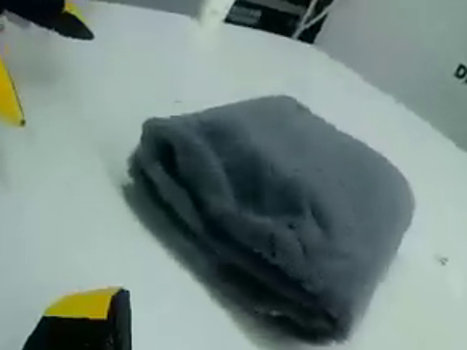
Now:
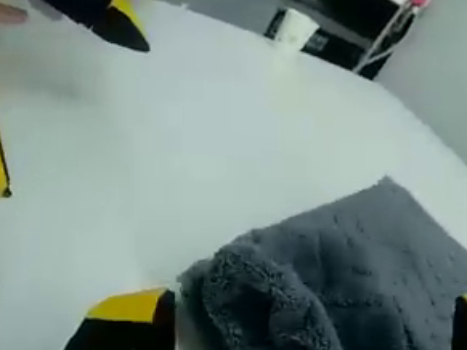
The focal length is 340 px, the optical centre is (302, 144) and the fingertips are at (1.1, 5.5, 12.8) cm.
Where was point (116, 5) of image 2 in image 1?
[68, 10]
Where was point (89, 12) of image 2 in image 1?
[48, 17]
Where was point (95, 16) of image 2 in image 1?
[53, 20]
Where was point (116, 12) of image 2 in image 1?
[67, 14]
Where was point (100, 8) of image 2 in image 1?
[56, 14]
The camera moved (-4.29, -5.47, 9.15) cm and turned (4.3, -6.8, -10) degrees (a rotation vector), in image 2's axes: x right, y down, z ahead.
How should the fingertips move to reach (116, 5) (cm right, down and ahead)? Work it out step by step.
In image 1: (68, 10)
Lens distortion: too large to triangulate
Depth: about 18.9 cm
Right of the camera: about -12.4 cm
Down from the camera: about -9.3 cm
Offset = (right, down, depth) - fingertips = (-12.4, -9.3, 18.9) - (1.1, 5.5, 12.8) = (-13.5, -14.8, 6.1) cm
Between the fingers? no
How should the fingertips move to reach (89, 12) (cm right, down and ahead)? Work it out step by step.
In image 1: (48, 17)
Lens distortion: too large to triangulate
Depth: about 17.9 cm
Right of the camera: about -14.0 cm
Down from the camera: about -8.7 cm
Offset = (right, down, depth) - fingertips = (-14.0, -8.7, 17.9) - (1.1, 5.5, 12.8) = (-15.1, -14.2, 5.1) cm
Between the fingers? no
